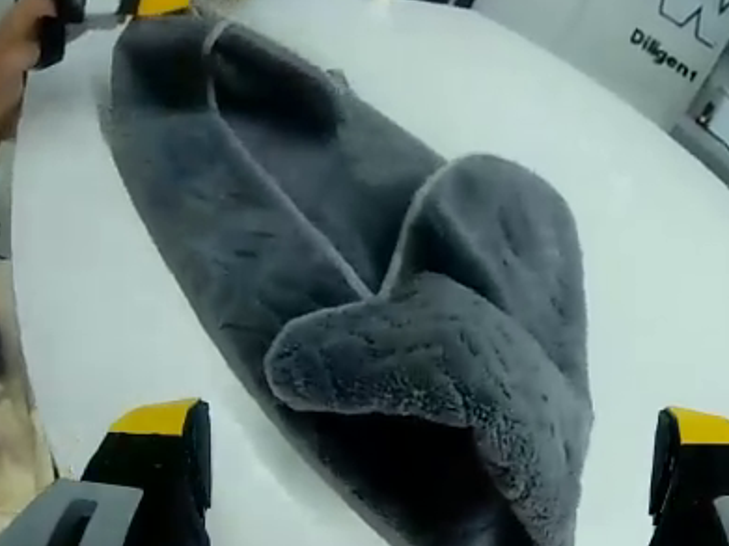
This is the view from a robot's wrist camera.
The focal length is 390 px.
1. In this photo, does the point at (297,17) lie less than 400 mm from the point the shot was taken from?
No
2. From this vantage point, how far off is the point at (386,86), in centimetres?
43.2 cm from the camera.
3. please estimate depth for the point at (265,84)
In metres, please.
The depth is 0.302 m.
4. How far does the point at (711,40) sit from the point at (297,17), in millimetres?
It comes to 2526 mm.
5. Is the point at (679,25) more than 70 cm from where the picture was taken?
Yes
